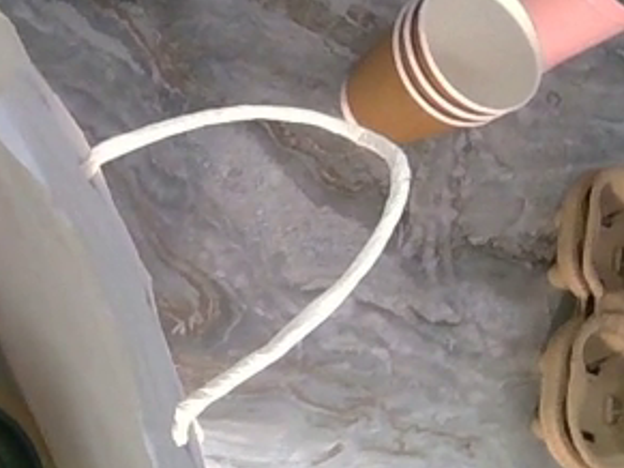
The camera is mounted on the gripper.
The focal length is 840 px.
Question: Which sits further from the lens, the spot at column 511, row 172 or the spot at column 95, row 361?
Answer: the spot at column 511, row 172

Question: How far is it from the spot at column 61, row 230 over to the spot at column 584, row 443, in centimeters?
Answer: about 41.3 cm

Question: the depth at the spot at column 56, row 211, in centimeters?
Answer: about 26.3 cm

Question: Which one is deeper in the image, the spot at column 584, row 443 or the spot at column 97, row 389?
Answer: the spot at column 584, row 443

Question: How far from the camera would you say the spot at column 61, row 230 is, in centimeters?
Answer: about 26.7 cm

